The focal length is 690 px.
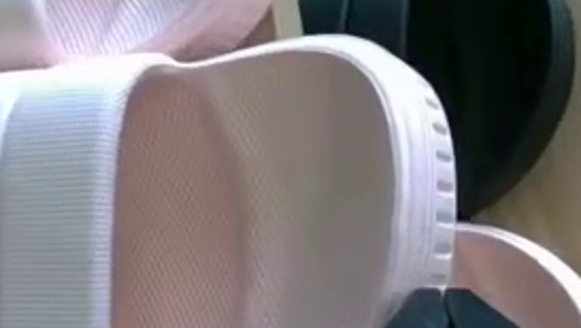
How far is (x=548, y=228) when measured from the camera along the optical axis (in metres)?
0.26

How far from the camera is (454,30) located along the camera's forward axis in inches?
10.63

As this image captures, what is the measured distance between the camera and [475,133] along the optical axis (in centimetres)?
26.6

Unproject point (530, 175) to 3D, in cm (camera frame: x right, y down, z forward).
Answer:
(9.9, 0.5, 27.3)

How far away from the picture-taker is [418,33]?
271 millimetres

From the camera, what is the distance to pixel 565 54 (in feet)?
0.82

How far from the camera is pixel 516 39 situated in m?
0.26

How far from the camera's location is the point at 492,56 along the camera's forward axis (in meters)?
0.26

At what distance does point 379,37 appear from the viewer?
27.0 cm

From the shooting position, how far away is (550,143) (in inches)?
10.62
